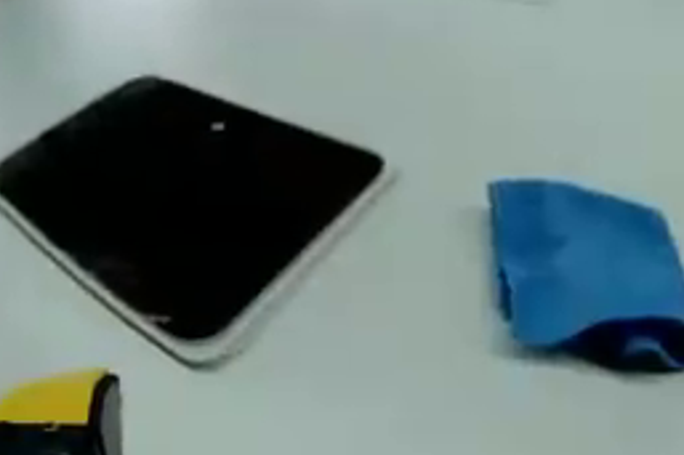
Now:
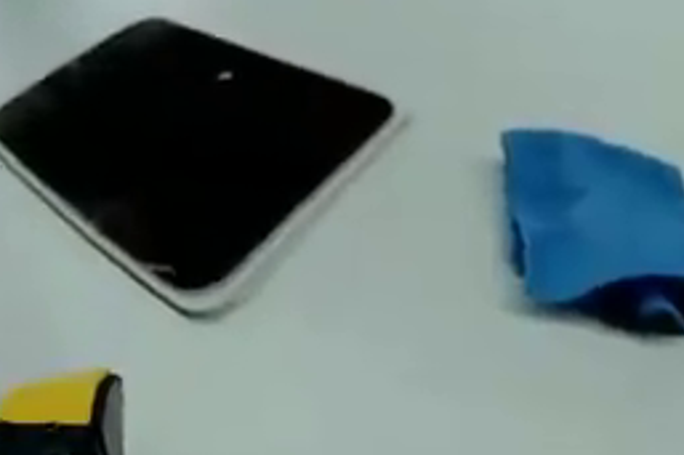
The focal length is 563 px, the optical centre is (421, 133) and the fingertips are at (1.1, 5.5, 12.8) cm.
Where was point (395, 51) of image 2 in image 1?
[386, 103]
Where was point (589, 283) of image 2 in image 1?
[574, 326]
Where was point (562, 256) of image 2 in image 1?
[547, 302]
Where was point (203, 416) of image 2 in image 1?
out of view
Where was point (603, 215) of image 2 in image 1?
[586, 261]
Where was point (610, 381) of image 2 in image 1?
[596, 420]
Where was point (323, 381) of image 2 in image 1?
[317, 426]
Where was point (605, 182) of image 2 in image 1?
[588, 229]
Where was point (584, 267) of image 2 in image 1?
[568, 311]
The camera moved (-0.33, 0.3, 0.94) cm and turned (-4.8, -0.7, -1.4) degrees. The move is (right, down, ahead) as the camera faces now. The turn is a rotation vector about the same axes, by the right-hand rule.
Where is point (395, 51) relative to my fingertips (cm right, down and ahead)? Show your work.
Same point in image 1: (386, 103)
Lens distortion: small
With the camera's turn undone = (386, 103) rotated by (4.8, 0.7, 1.4) degrees = (394, 55)
Shift in y = 55 - 51 = 4 px, too small to triangulate
Depth by eye ~ 36.6 cm
Right of the camera = (x - centre x) * depth / focal length = (395 - 421) * 36.6 / 563 = -1.7 cm
Down from the camera = (y - centre y) * depth / focal length = (51 - 133) * 36.6 / 563 = -5.3 cm
From the fingertips = (right, down, depth) - fingertips = (-1.7, -5.3, 36.6) - (1.1, 5.5, 12.8) = (-2.8, -10.8, 23.8) cm
Between the fingers? no
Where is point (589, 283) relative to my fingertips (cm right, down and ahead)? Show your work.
Same point in image 1: (574, 326)
Lens distortion: significant, but it mostly cancels in the depth
With the camera's turn undone = (574, 326) rotated by (4.8, 0.7, 1.4) degrees = (573, 279)
Shift in x = 573 - 589 = -16 px
Pixels from centre = 573 - 421 = 152 px
Depth = (focal length * move right - pixels from centre * move ahead) / shift = (563 * (-0.33) - 152 * 0.94) / (-16) = (-185.79 - 142.88) / (-16) = -328.67 / (-16) = 20.5 cm
Right of the camera ~ 6.5 cm
Down from the camera ~ 5.8 cm
From the fingertips = (right, down, depth) - fingertips = (6.5, 5.8, 20.5) - (1.1, 5.5, 12.8) = (5.4, 0.3, 7.7) cm
Between the fingers? no
